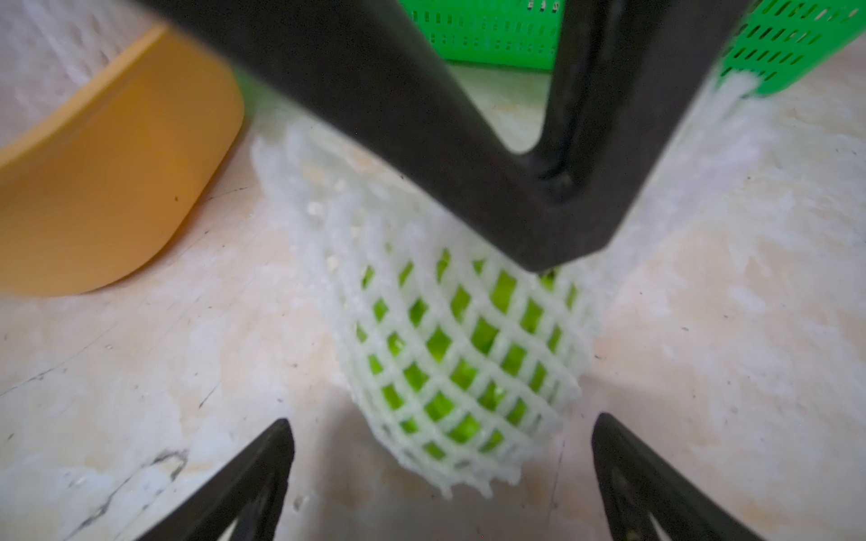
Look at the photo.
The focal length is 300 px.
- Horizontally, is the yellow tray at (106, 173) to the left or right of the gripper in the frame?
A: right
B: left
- B
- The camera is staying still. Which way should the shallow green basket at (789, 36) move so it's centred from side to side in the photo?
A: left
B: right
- A
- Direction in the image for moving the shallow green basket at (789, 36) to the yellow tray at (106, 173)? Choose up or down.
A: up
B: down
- B
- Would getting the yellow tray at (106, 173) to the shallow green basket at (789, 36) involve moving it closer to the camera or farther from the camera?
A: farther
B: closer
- A
